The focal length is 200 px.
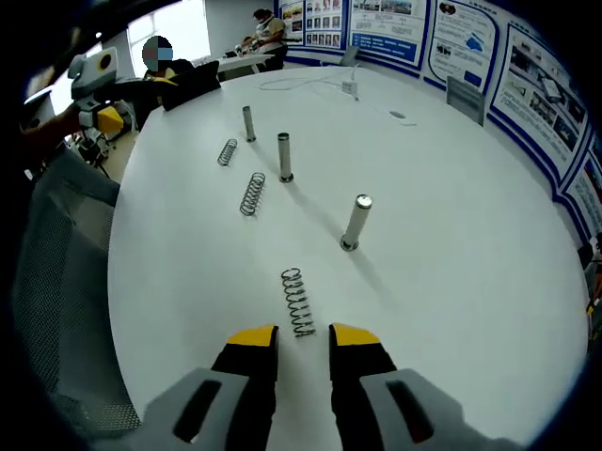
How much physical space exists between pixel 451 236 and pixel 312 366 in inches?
7.69

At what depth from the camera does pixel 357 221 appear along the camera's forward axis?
0.139 metres

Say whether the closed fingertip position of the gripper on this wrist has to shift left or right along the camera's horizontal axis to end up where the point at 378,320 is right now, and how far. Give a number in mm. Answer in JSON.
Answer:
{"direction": "right", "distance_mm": 53}

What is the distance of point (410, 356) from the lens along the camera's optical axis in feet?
0.382

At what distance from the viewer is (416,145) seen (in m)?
0.290

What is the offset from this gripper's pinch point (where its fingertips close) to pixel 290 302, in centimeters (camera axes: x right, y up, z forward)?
(-1.5, 0.8, 2.0)

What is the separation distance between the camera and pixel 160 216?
0.194 m

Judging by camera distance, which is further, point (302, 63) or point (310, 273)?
point (302, 63)

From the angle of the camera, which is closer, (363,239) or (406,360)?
(406,360)

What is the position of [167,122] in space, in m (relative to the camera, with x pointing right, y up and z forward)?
(-0.381, 0.307, 0.389)

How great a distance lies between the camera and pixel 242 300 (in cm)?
14.5

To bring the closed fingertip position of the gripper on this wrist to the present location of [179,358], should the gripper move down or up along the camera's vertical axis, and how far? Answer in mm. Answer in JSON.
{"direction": "down", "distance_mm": 40}

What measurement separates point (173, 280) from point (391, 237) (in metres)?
0.212

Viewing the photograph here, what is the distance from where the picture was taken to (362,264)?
164 mm

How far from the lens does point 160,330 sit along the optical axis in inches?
4.84

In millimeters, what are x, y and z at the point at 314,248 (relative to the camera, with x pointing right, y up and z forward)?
(9, -14, 172)

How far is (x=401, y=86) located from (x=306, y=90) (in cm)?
51.8

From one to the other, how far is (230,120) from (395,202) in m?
0.344

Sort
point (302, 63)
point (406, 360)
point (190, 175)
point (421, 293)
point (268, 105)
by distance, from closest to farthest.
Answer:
1. point (406, 360)
2. point (421, 293)
3. point (190, 175)
4. point (268, 105)
5. point (302, 63)

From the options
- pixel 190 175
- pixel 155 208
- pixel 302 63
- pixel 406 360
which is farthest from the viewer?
pixel 302 63

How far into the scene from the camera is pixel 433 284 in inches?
5.93

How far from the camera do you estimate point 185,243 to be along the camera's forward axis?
0.569 ft

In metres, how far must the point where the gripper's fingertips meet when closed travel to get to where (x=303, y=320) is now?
0.013

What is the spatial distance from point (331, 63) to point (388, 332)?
3310 mm

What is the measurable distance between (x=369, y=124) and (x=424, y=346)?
1.190 feet

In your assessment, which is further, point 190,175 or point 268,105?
point 268,105

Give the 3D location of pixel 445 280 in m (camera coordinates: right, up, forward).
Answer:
(0.136, -0.046, 0.152)
